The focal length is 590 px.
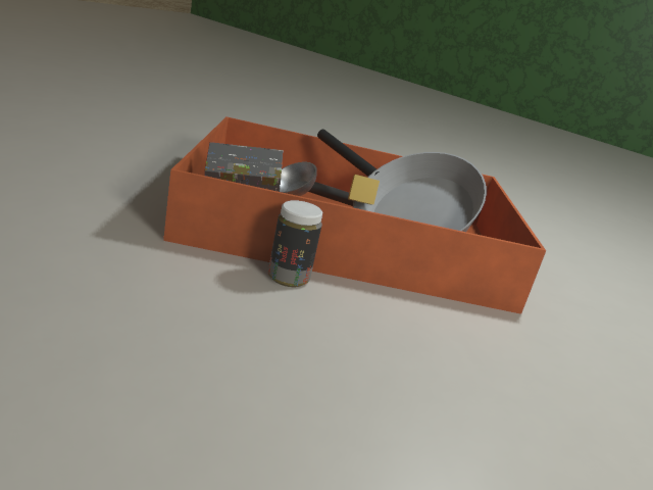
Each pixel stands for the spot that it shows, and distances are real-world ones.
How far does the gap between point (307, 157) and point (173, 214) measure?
43.2 centimetres

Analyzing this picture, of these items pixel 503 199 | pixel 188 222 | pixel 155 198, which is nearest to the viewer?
pixel 188 222

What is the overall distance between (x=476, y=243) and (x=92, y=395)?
1.943 ft

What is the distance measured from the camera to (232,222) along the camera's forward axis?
3.062 ft

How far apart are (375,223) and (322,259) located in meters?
0.11

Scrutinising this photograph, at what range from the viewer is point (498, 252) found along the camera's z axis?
929 mm

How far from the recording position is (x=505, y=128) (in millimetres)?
2658

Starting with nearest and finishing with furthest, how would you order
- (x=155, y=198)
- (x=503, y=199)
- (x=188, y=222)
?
(x=188, y=222), (x=155, y=198), (x=503, y=199)

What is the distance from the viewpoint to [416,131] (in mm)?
2164

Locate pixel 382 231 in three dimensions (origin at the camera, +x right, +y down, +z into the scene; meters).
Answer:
(0.088, -0.022, 0.925)

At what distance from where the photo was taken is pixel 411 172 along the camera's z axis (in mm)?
1126

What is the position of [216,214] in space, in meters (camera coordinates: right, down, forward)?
(-0.171, -0.047, 0.930)

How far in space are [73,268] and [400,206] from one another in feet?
1.85

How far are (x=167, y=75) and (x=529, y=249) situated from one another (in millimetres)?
1610

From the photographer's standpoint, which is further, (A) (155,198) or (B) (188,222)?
(A) (155,198)

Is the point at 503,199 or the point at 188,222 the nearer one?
the point at 188,222

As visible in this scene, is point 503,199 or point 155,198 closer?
point 155,198

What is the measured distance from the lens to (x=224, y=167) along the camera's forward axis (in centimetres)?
96.1

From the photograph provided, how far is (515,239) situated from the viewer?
3.464 ft

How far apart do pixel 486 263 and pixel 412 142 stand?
110.8 centimetres

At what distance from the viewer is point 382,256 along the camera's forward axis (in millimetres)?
943

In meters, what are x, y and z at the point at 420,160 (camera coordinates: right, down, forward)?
(0.181, -0.161, 1.116)

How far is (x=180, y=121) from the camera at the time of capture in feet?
5.25
